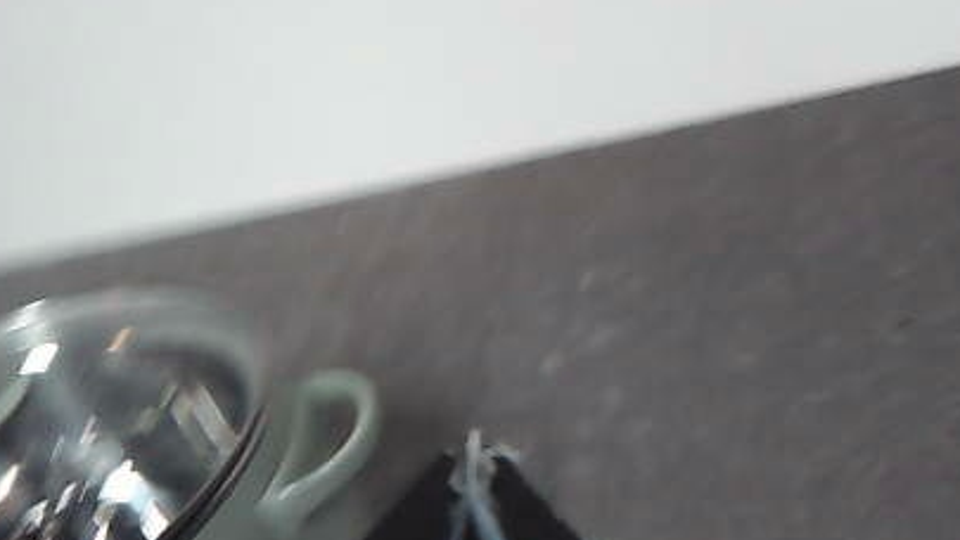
**Question:** Along the tool's pointing axis, how far past the tip is the lid?
**Answer:** Around 303 millimetres

**Question:** Please report the left/right offset of the lid from the gripper.
**Answer:** Left: 210 millimetres

